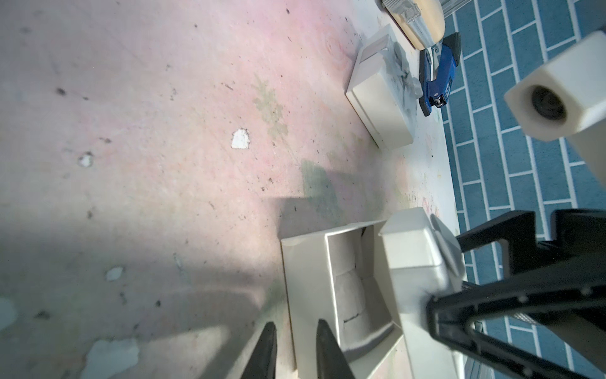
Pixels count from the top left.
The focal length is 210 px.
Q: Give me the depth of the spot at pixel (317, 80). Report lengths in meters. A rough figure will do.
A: 0.16 meters.
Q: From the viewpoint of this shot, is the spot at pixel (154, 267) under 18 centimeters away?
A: Yes.
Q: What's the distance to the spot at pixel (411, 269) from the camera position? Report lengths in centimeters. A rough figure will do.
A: 9 centimeters.
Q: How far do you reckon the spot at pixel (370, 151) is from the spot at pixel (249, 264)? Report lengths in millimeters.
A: 159 millimeters.
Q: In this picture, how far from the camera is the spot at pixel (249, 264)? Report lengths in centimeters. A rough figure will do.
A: 10 centimeters.
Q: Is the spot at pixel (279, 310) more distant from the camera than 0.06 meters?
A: Yes.
